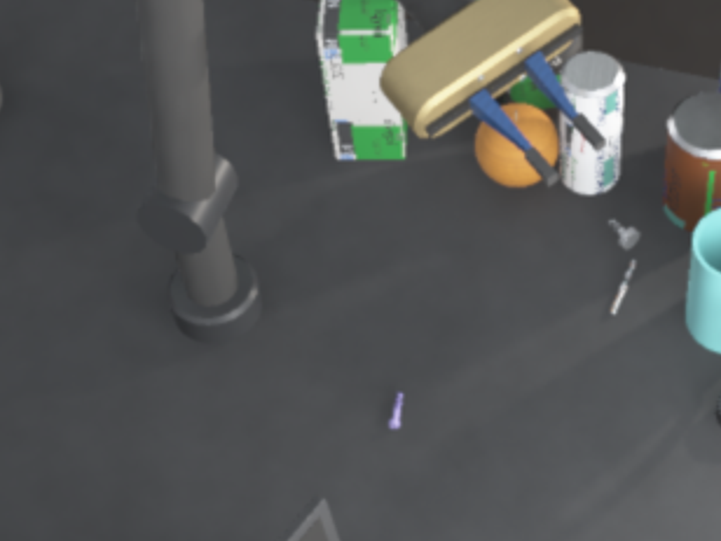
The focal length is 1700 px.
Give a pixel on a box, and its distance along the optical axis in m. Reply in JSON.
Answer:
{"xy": [356, 64], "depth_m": 1.463}

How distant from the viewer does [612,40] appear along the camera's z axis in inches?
79.83

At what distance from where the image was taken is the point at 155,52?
1.19 m

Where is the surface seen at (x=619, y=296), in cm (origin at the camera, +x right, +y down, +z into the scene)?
(22.0, 2.2, 143.7)

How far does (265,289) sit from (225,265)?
0.08 m

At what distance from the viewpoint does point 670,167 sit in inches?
56.50

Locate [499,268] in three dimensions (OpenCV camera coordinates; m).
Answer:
(0.121, -0.002, 1.473)

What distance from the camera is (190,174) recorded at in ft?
4.25

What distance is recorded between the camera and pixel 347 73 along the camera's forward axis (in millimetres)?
1474

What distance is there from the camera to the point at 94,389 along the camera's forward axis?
1436mm

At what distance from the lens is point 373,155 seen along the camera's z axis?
155.7 cm

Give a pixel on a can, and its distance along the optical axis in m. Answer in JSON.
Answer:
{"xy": [602, 104], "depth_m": 1.416}

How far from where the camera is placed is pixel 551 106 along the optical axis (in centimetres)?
155.0
